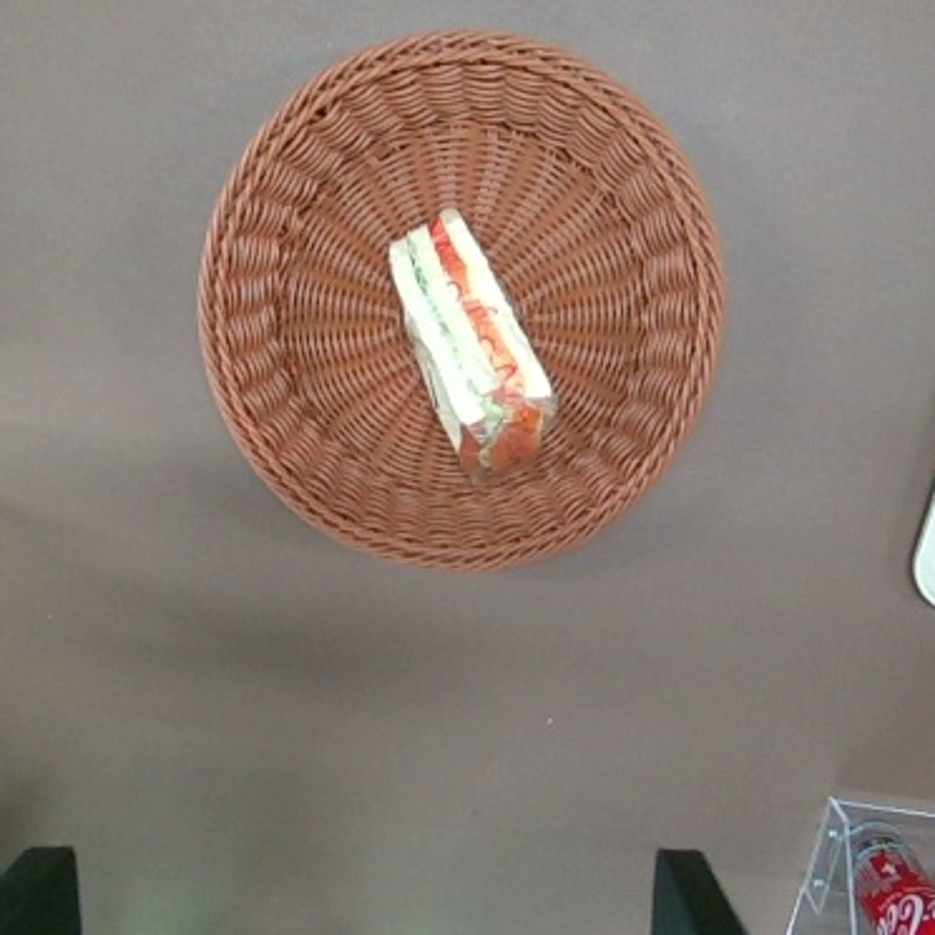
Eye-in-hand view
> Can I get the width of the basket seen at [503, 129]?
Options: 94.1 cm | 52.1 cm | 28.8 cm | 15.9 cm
28.8 cm
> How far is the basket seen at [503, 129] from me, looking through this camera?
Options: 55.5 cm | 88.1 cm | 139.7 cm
55.5 cm
